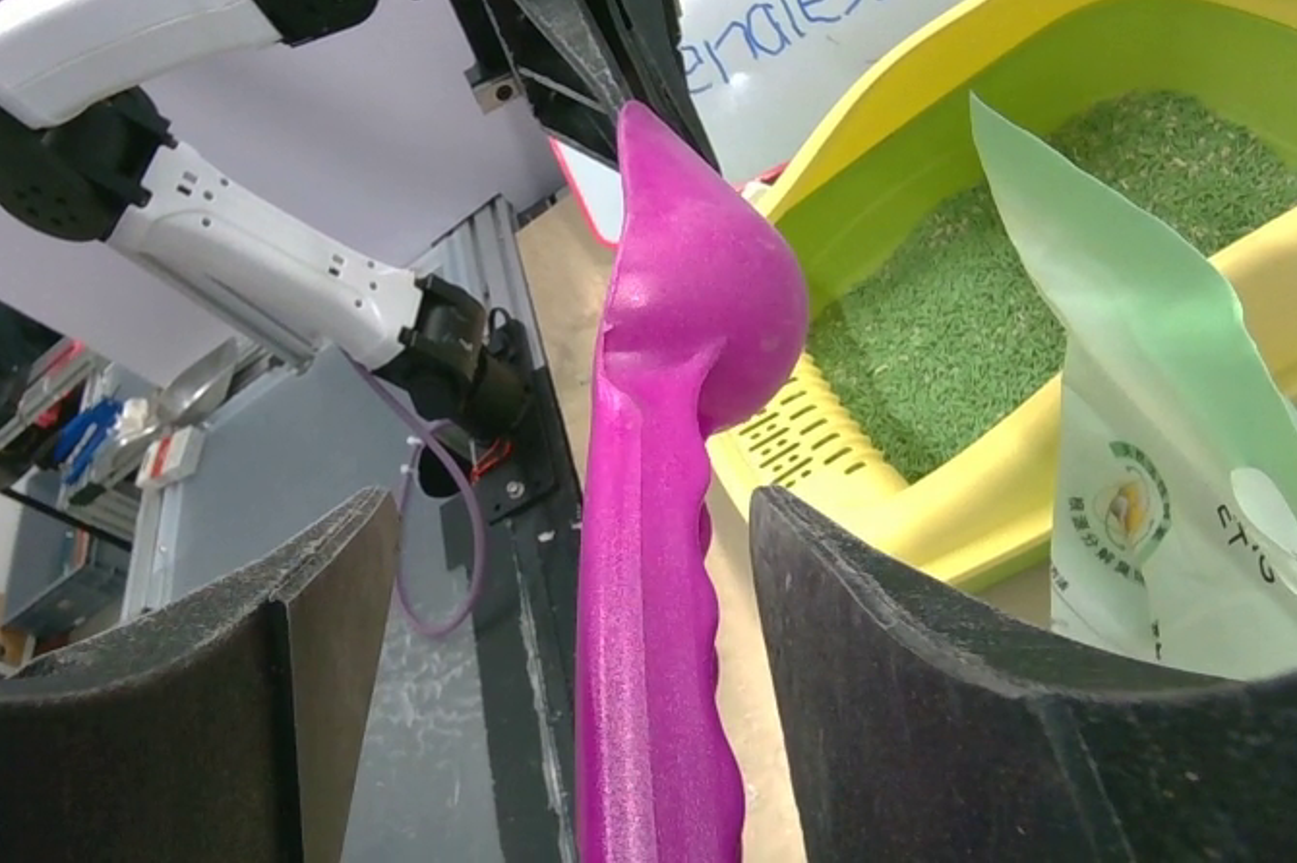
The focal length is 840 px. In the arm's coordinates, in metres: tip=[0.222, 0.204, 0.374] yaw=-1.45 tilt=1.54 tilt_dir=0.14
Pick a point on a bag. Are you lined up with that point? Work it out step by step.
Bag: pixel (1218, 554)
Where the gripper would land if lowered vertically: (1003, 820)
Error right in the picture ≈ 0.102 m
Error up in the picture ≈ 0.023 m
Picture right, in the arm's axes = (cos(yaw), sin(yaw)) = (cos(-1.45), sin(-1.45)) = (0.121, -0.993)
Picture up, in the arm's axes = (-sin(yaw), cos(yaw)) = (0.993, 0.121)
Move = error right × picture right + error up × picture up = 0.102 × (0.121, -0.993) + 0.023 × (0.993, 0.121) = (0.035, -0.099) m
New position = tip + move = (0.222, 0.204) + (0.035, -0.099) = (0.257, 0.105) m
Distance to move = √(0.035² + (-0.099)²) = 0.105 m
Lined up (within 0.02 m)? 0.105 ≥ 0.02, so no
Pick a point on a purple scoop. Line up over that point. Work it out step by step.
Purple scoop: pixel (705, 320)
Where the gripper would land if lowered vertically: (1003, 820)
Error right in the picture ≈ 0.033 m, ignoring height (the point only appears left of the landing spot because of the viewpoint)
Error up in the picture ≈ 0.020 m
Picture right, in the arm's axes = (cos(yaw), sin(yaw)) = (cos(-1.45), sin(-1.45)) = (0.121, -0.993)
Picture up, in the arm's axes = (-sin(yaw), cos(yaw)) = (0.993, 0.121)
Move = error right × picture right + error up × picture up = 0.033 × (0.121, -0.993) + 0.020 × (0.993, 0.121) = (0.024, -0.030) m
New position = tip + move = (0.222, 0.204) + (0.024, -0.030) = (0.246, 0.174) m
Distance to move = √(0.024² + (-0.030)²) = 0.038 m
Lined up before the move (within 0.02 m)? 0.038 ≥ 0.02, so no
